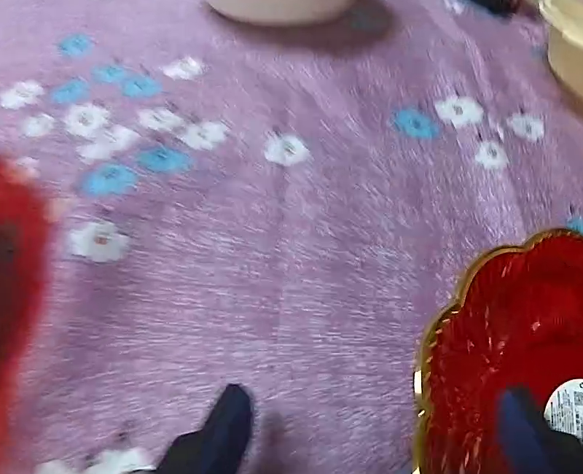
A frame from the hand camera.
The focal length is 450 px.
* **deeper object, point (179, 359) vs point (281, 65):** point (281, 65)
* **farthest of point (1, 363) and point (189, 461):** point (1, 363)
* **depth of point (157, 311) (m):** 0.154
